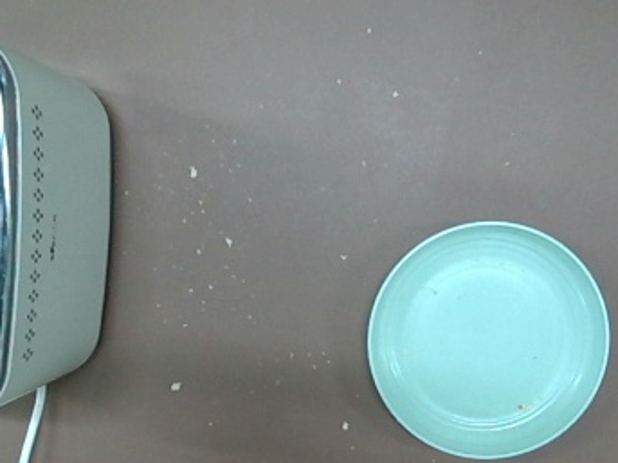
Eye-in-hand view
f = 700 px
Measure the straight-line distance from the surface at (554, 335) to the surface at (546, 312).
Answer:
approximately 0.8 inches
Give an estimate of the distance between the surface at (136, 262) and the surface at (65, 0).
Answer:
approximately 8.8 inches
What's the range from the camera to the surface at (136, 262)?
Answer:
approximately 23.9 inches
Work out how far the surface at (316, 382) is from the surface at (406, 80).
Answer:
approximately 10.5 inches
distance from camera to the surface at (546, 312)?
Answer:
approximately 22.5 inches
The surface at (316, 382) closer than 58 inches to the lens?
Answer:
yes
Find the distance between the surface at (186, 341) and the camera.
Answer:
approximately 23.8 inches
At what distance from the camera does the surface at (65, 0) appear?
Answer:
approximately 24.0 inches
